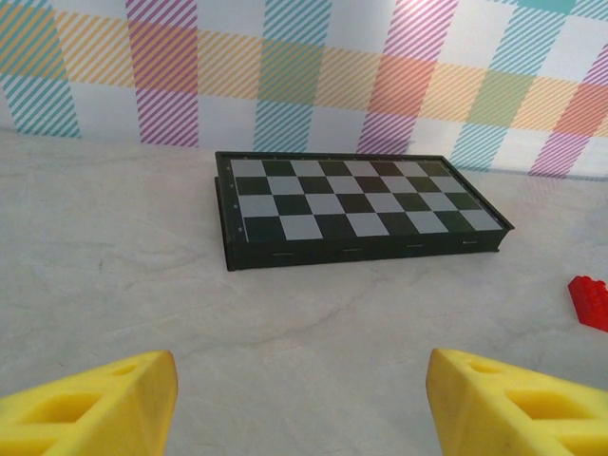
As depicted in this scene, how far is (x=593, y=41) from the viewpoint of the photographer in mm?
569

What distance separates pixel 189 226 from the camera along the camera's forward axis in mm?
439

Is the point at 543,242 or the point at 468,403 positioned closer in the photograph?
the point at 468,403

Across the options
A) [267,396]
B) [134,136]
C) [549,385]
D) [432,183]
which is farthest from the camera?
[134,136]

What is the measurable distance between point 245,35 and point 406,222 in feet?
1.084

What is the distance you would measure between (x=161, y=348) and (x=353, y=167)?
34.2cm

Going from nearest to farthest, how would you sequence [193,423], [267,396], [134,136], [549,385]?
[549,385] → [193,423] → [267,396] → [134,136]

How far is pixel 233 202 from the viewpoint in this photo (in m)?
0.419

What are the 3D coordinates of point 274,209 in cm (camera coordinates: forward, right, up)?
(42.1, -2.8, 2.2)

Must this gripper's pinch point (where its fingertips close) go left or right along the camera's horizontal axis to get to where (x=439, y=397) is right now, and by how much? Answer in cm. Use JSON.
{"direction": "right", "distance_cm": 3.2}

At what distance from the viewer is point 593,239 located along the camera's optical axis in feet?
1.813

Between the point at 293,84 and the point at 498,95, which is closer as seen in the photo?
the point at 293,84

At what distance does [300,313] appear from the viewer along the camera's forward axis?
1.204 feet

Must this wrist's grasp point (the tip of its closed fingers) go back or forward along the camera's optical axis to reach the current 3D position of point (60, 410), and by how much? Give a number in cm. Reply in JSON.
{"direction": "back", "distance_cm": 2.1}

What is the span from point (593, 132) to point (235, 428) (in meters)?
0.778

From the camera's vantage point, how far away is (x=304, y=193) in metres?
0.456

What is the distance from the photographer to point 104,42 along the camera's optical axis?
489mm

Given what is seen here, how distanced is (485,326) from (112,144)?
0.550 meters

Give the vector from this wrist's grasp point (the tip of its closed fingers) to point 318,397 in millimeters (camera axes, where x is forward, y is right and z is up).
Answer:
(211, 16, -102)

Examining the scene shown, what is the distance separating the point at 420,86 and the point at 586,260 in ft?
1.129

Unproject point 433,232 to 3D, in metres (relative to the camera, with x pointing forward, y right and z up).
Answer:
(0.435, 0.158, -0.004)

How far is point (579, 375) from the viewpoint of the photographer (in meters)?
0.359

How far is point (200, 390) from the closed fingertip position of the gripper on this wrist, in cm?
23.4

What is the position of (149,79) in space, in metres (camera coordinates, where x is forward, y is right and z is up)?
(0.524, -0.211, 0.212)

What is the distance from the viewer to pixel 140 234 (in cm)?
41.7

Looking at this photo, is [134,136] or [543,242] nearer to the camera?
[543,242]

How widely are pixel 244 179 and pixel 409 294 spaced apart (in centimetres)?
23.6
